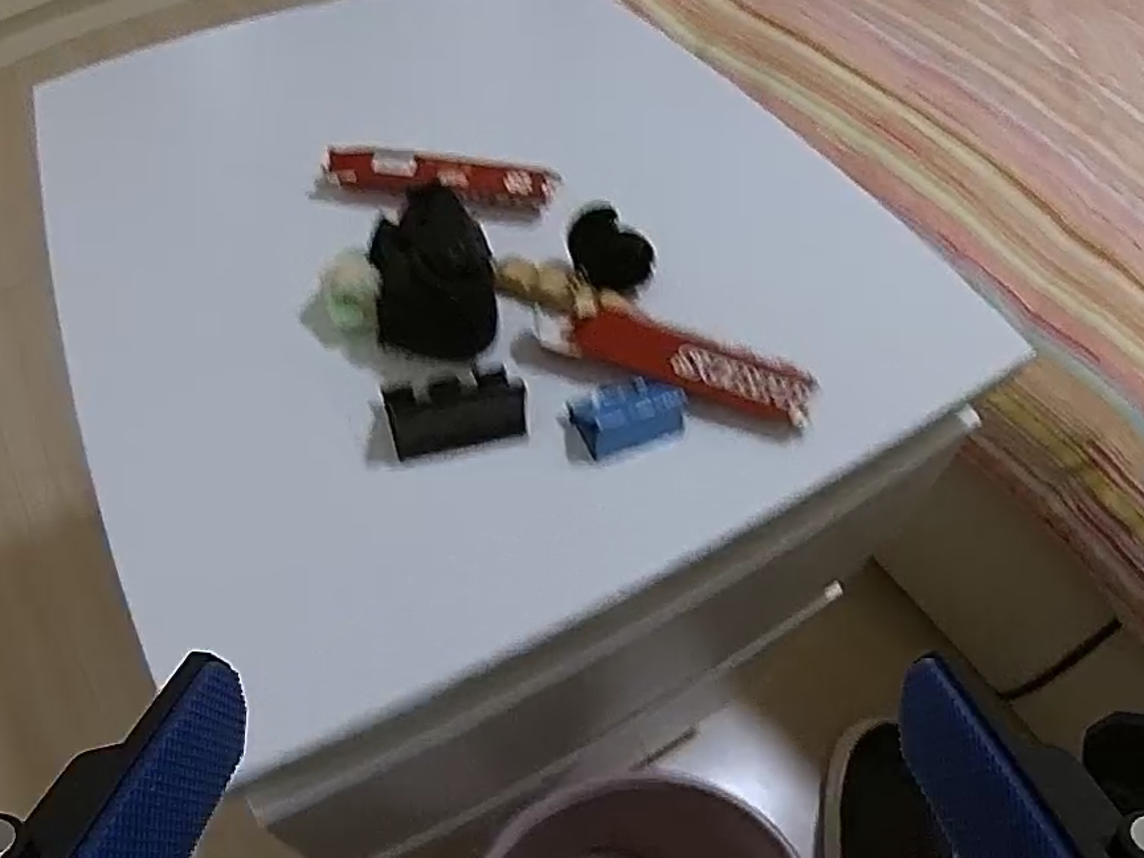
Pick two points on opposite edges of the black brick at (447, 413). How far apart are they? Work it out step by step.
Physical size ≈ 4.1 cm
Opposite edges: (388, 425), (524, 398)
Size in pixels = √((524 − 388)² + (425 − 398)²) = 139 px
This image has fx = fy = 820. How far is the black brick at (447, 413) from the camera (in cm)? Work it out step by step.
Distance from the camera = focal length × physical size / size in pixels = 820 × 4.1 / 139 = 24.2 cm
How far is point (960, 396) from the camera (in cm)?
28.8
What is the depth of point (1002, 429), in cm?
49.2
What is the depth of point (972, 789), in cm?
8.5
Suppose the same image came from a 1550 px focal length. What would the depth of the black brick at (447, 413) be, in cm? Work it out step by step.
Distance from the camera = focal length × physical size / size in pixels = 1550 × 4.1 / 139 = 45.7 cm
